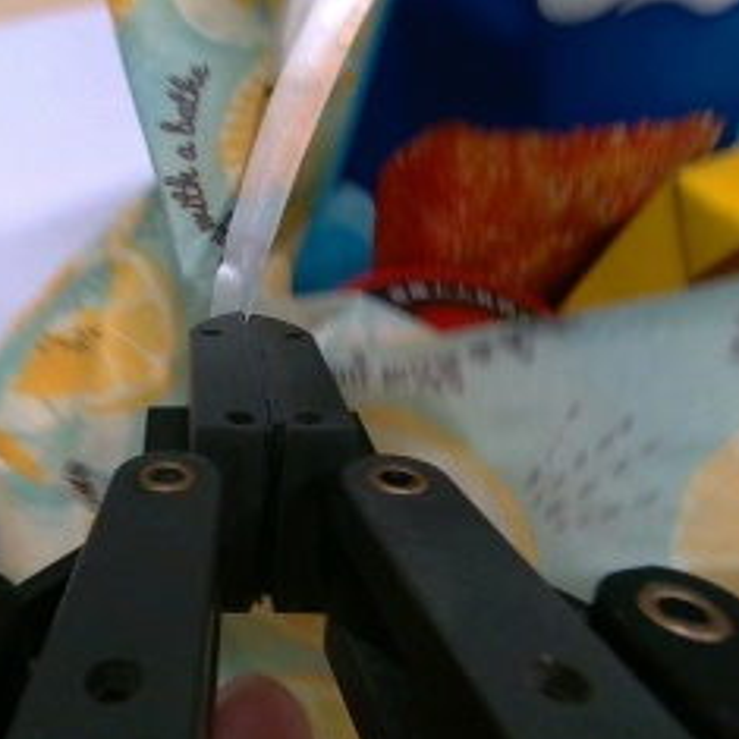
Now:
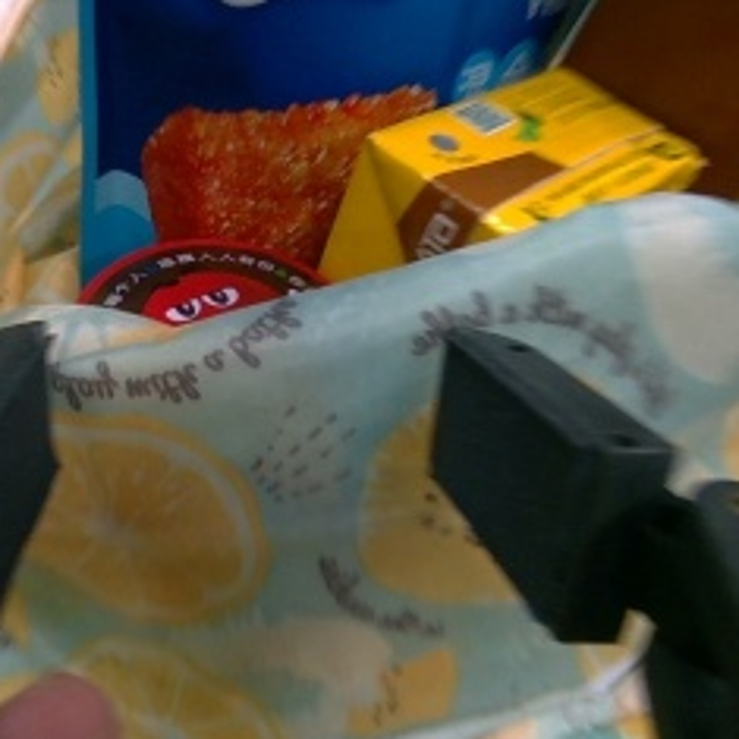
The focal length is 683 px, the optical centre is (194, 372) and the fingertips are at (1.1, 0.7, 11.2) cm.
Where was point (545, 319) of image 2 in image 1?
out of view
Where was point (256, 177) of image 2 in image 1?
[508, 206]
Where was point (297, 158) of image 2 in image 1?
[560, 189]
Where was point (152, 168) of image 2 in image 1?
[389, 185]
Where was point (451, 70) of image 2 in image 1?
out of view
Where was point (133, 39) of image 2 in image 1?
[417, 38]
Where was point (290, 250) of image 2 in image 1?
[517, 290]
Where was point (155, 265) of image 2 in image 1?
[386, 296]
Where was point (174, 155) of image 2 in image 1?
[421, 174]
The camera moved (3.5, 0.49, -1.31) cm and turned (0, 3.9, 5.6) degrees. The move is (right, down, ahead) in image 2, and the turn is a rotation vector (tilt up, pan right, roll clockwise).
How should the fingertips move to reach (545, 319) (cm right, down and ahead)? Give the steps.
In image 1: out of view, so can't triangulate
Estimated depth ≈ 10.0 cm
Right of the camera = (x − centre x) × depth ÷ focal length = (545 − 194) × 10.0 ÷ 683 = 5.1 cm
Down from the camera = (y − centre y) × depth ÷ focal length = (319 − 372) × 10.0 ÷ 683 = -0.8 cm
Offset = (right, down, depth) − fingertips = (5.1, -0.8, 10.0) − (1.1, 0.7, 11.2) = (4.0, -1.5, -1.2) cm
Would closing now pinch that exact spot? maybe
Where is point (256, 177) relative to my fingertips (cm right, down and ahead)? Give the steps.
In image 1: (508, 206)
Lens distortion: small
Without the rotation = (508, 206) rotated by (0, -3.9, -5.6) degrees = (436, 184)
Parallax in x = 436 − 256 = 180 px
Pixels from centre = 436 − 194 = 242 px
Depth = (focal length × move right − pixels from centre × move ahead) ÷ parallax = (683 × 3.5 − 242 × (-1.31)) ÷ 180 = (2390.5 − (-317.02)) ÷ 180 = 2707.52 ÷ 180 = 15.0 cm
Right of the camera = (x − centre x) × depth ÷ focal length = (256 − 194) × 15.0 ÷ 683 = 1.4 cm
Down from the camera = (y − centre y) × depth ÷ focal length = (177 − 372) × 15.0 ÷ 683 = -4.3 cm
Offset = (right, down, depth) − fingertips = (1.4, -4.3, 15.0) − (1.1, 0.7, 11.2) = (0.3, -5.0, 3.8) cm
Would closing now pinch that exact spot? no
